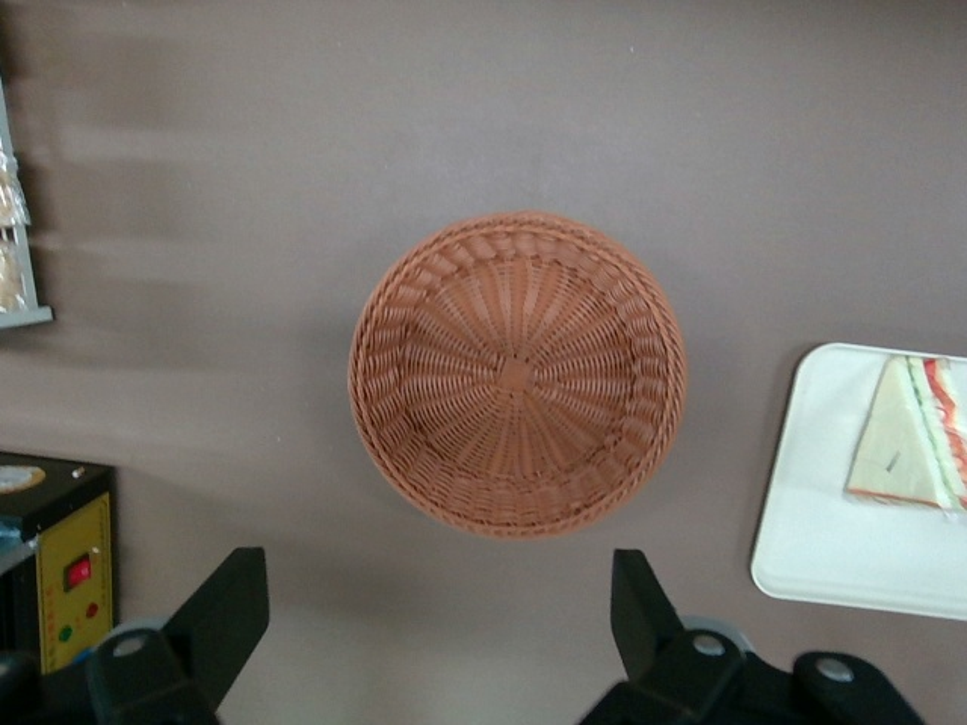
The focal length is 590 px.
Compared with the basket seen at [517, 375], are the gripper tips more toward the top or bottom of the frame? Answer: bottom
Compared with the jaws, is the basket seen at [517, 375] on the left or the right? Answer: right
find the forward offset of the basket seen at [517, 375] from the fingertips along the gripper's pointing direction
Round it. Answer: approximately 15 inches
